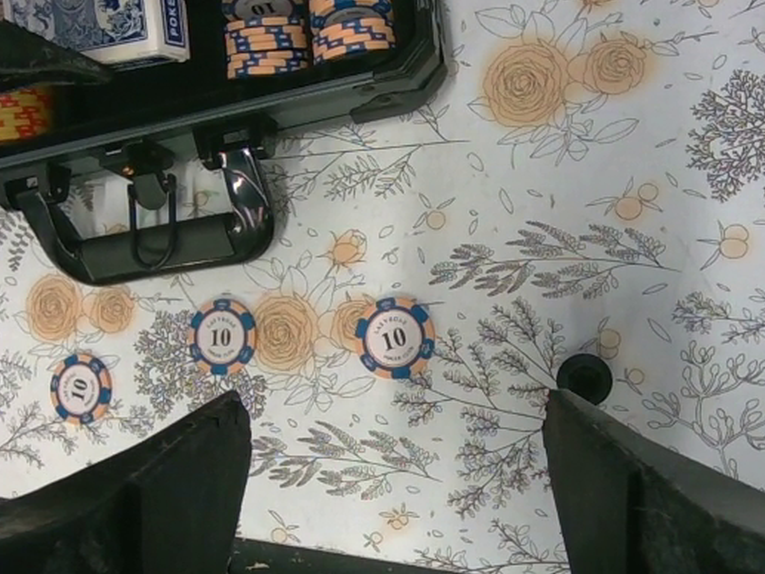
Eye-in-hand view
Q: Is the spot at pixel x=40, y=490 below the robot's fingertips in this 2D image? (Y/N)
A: Y
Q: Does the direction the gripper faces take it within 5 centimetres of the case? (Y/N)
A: N
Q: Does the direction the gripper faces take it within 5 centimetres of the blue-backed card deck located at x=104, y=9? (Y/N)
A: N
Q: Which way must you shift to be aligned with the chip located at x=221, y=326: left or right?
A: left
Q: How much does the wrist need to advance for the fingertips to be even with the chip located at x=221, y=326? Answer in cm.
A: about 13.4 centimetres
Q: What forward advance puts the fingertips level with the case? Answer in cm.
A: about 19.0 centimetres
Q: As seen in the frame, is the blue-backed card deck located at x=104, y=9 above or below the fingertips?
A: above
